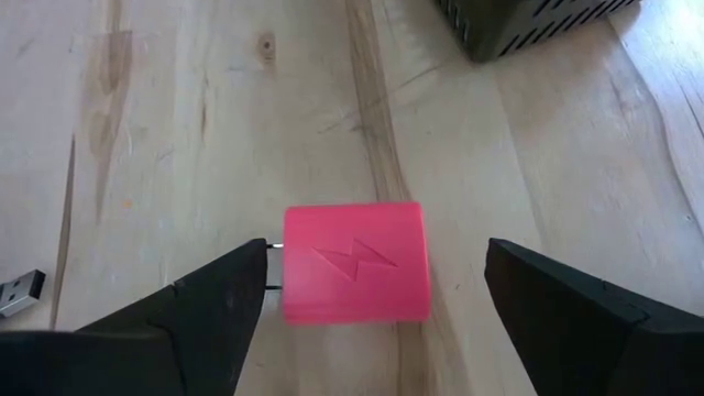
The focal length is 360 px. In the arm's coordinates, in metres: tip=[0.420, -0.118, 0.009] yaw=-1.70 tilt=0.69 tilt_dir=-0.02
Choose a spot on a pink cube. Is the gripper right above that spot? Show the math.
Pink cube: pixel (354, 262)
Going straight down, the gripper lands at: (383, 256)
Error right in the picture ≈ -0.008 m
Error up in the picture ≈ -0.004 m
Picture right, in the arm's axes = (cos(yaw), sin(yaw)) = (cos(-1.70), sin(-1.70)) = (-0.129, -0.992)
Picture up, in the arm's axes = (-sin(yaw), cos(yaw)) = (0.992, -0.129)
Move = error right × picture right + error up × picture up = -0.008 × (-0.129, -0.992) + (-0.004) × (0.992, -0.129) = (-0.003, 0.008) m
New position = tip + move = (0.420, -0.118) + (-0.003, 0.008) = (0.417, -0.110) m
Length of the move = √((-0.003)² + 0.008²) = 0.009 m
Lined up (within 0.02 m)? 0.009 < 0.02, so yes
